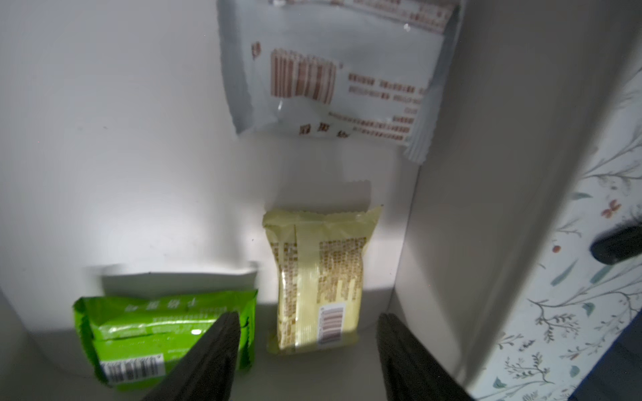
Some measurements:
the whitish packet located at 330,79 depth ... 7.2 cm.
the spot at 169,25 z-depth ... 7.1 cm.
viewer distance to the green packet located at 156,322 ... 9.7 cm.
nearer the camera, the pale yellow packet located at 319,271 or the spot at 515,372 ... The pale yellow packet located at 319,271.
